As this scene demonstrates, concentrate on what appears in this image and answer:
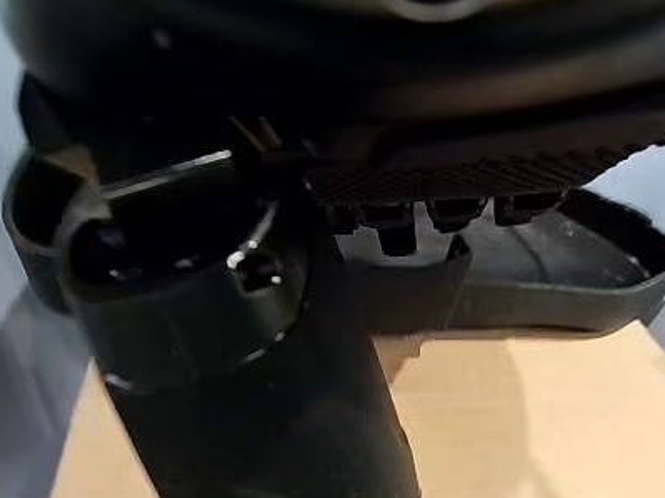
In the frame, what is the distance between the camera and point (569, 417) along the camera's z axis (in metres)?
0.21

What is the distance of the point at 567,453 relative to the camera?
0.652 ft

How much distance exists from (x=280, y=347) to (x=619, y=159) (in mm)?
51

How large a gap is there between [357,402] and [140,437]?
1.11 inches

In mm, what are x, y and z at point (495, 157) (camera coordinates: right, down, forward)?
(20, -11, 62)

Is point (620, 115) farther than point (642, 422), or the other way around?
point (642, 422)

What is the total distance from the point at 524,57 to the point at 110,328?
0.174ft

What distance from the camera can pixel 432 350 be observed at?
0.768ft

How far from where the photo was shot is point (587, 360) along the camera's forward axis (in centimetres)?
23.8

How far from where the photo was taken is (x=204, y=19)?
5.2cm

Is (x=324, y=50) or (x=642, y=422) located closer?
(x=324, y=50)

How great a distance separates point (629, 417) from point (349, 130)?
22.9 cm

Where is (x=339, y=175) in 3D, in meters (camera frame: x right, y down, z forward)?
(0.001, -0.009, 0.064)

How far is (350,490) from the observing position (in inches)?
2.69

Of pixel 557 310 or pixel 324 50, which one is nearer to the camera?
pixel 324 50

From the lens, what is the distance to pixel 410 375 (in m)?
0.22

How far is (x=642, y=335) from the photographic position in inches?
9.89

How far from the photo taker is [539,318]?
0.783ft

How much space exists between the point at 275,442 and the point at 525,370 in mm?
196

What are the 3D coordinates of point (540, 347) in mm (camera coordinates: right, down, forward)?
(106, 50, 241)
